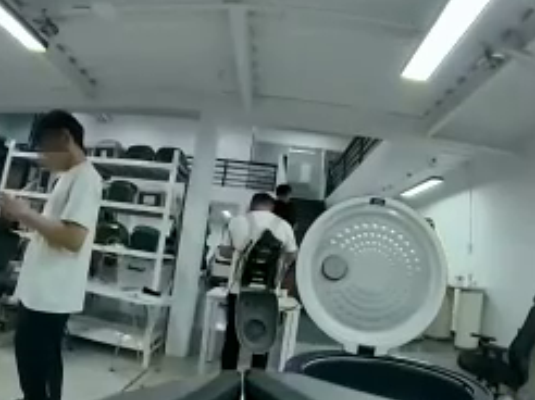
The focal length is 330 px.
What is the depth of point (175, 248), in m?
3.25
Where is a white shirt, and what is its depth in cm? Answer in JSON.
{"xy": [51, 285], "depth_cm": 121.0}
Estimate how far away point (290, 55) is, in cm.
267.2
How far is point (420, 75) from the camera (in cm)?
194.6
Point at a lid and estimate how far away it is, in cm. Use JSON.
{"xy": [370, 270], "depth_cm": 54.4}
